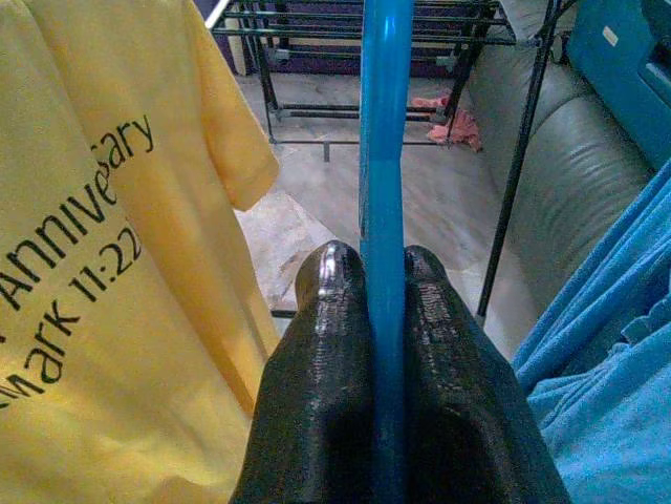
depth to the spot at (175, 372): 33.5 cm
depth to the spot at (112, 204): 26.6 cm
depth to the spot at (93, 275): 26.2 cm
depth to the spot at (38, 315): 23.4 cm
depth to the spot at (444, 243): 105.5 cm
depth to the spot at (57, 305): 24.2 cm
